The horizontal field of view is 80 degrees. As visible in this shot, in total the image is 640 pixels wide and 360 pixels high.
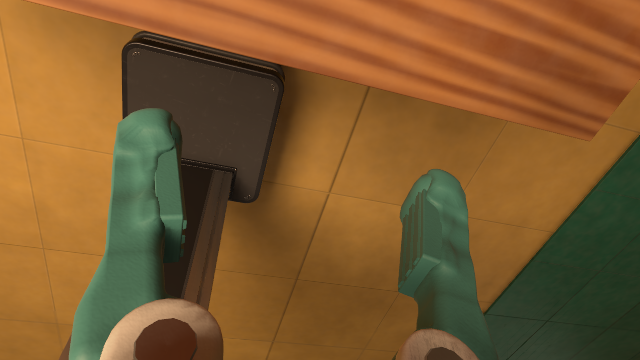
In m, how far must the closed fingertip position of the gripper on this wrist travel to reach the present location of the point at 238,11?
0.322

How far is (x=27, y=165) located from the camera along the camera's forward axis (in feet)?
4.455

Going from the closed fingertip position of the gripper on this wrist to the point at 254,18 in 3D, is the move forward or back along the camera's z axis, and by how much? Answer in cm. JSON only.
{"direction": "forward", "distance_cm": 26.9}

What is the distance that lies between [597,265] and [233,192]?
6.163ft

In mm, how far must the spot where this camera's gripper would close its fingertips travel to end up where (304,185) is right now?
1386

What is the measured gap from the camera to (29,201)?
4.761 ft

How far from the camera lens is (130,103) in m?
0.993

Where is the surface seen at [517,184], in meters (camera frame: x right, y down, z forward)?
(0.827, 0.019, 1.591)

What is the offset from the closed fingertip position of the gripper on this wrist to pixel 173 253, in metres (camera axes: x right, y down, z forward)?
(-0.028, 0.021, -0.034)

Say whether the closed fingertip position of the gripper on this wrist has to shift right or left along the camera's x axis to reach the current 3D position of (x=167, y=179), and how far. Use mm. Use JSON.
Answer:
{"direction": "left", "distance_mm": 30}

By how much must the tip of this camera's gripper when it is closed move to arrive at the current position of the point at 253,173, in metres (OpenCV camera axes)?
(-0.196, -0.016, 1.032)

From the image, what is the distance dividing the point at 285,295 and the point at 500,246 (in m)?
1.073

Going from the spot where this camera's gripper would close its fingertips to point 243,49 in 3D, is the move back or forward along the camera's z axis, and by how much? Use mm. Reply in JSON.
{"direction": "forward", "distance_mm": 287}

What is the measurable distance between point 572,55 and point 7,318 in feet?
8.005

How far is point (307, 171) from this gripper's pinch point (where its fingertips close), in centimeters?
134.7

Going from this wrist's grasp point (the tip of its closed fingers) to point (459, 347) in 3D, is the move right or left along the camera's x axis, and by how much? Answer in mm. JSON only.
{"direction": "right", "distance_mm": 34}

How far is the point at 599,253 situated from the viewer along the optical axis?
1875mm

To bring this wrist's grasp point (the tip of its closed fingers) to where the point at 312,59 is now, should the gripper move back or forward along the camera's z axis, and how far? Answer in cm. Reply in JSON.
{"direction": "forward", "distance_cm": 29.9}

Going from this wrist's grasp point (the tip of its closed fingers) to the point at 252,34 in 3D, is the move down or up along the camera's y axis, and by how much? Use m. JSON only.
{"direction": "up", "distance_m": 0.150}

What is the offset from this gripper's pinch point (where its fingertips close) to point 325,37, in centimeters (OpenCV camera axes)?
(1.2, -14.9, 28.6)
